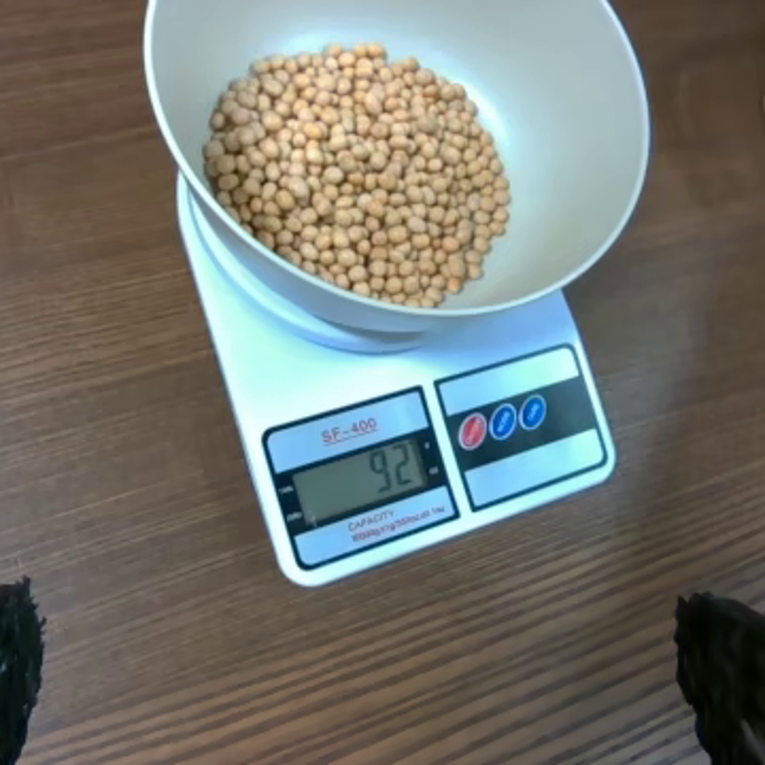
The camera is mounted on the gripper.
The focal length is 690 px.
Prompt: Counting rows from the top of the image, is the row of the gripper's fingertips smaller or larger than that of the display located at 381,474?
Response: larger

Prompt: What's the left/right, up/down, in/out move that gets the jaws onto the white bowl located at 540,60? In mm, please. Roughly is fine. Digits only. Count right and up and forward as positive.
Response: [+65, +68, +229]

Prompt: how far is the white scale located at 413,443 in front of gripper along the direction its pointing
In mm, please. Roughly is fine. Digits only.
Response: 166

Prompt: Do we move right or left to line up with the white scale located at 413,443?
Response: right

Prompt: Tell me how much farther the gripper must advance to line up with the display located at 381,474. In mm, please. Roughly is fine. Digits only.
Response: 156

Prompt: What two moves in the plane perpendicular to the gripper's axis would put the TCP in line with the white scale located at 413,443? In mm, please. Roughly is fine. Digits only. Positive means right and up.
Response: [+15, -70]

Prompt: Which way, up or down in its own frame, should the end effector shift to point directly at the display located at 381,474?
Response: down

